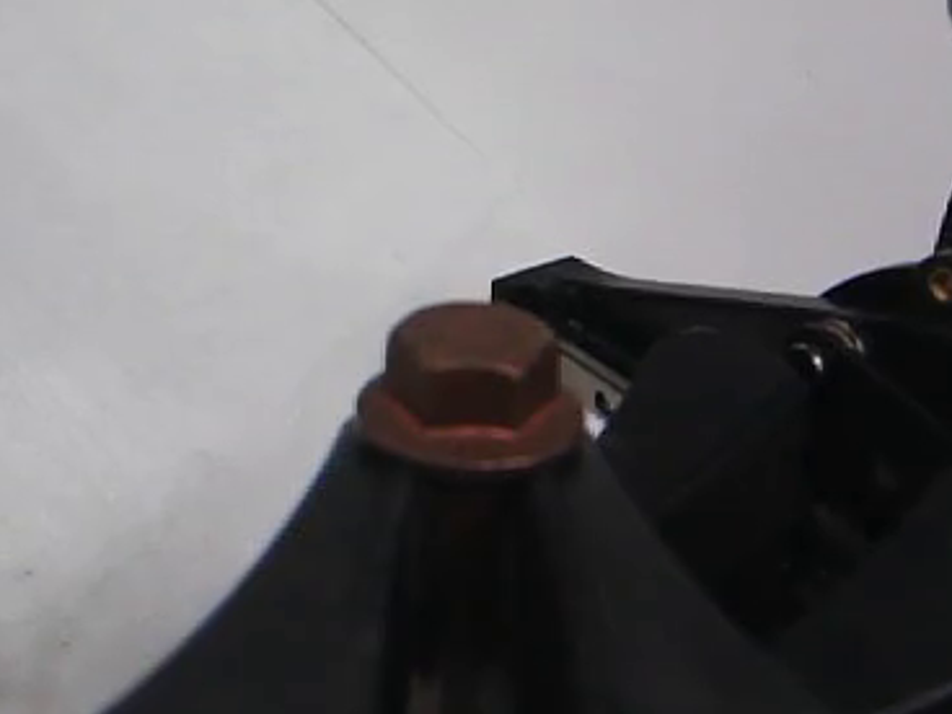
> Planning a pinch grasp on the held bolt: how wide is it in millimeters?
17 millimetres
> Distance of the held bolt from the lens in millimeters?
102 millimetres
